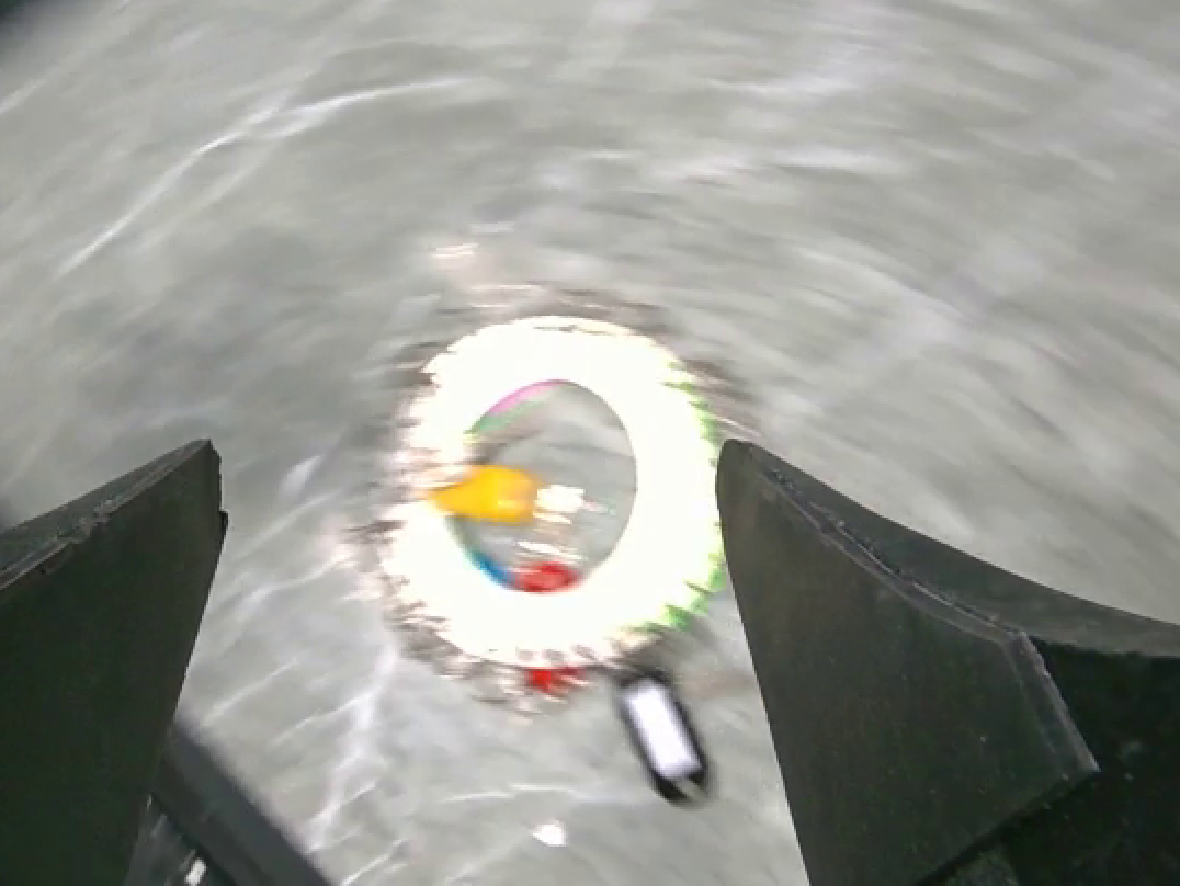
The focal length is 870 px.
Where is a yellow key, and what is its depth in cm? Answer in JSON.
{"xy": [496, 492], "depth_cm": 35.2}
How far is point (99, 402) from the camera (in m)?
0.44
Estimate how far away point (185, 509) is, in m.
0.13
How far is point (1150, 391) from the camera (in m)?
0.29
